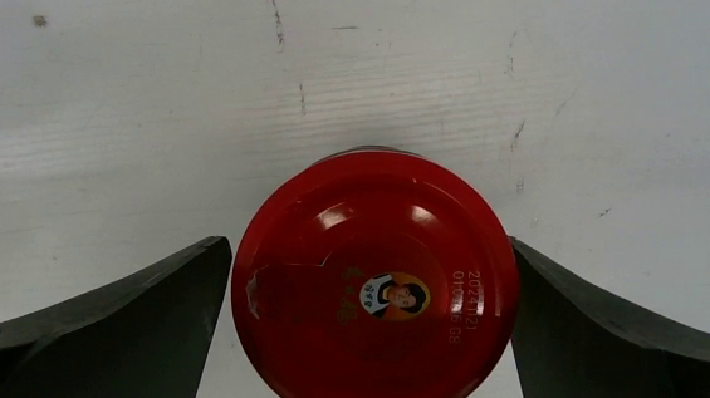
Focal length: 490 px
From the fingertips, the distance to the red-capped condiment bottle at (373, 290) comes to 4.1 cm.
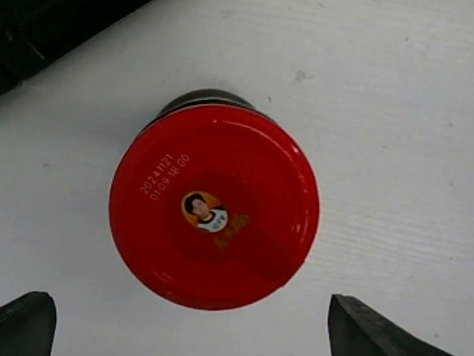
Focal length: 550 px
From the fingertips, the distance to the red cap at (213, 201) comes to 3.6 cm.
